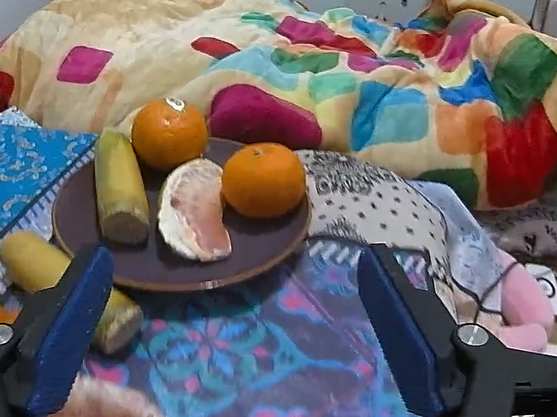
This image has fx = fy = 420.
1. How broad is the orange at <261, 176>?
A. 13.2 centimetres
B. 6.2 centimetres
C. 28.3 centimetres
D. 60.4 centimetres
B
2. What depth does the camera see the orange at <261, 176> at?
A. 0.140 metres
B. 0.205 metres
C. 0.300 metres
C
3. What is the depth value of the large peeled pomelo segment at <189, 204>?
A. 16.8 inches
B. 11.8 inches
B
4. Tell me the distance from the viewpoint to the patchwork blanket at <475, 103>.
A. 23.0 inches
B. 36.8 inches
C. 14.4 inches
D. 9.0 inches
A
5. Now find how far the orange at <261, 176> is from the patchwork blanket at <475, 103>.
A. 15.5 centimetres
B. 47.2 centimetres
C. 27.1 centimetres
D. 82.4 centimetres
B
